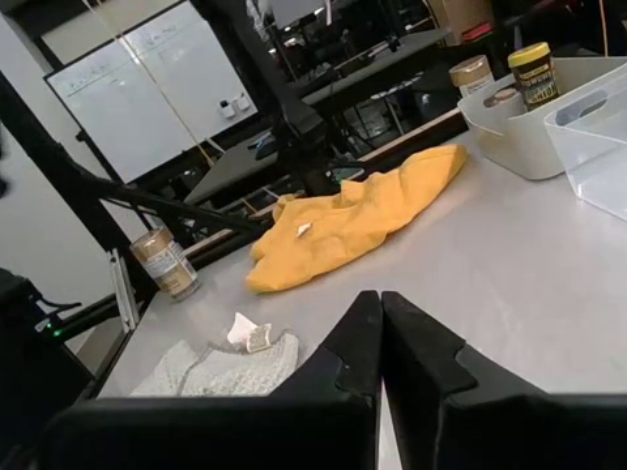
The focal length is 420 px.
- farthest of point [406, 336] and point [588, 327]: Point [588, 327].
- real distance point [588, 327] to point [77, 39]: 273.3 centimeters.
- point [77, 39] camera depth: 232.7 centimeters.
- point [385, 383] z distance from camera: 9.1 centimeters.
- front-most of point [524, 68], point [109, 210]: Point [524, 68].
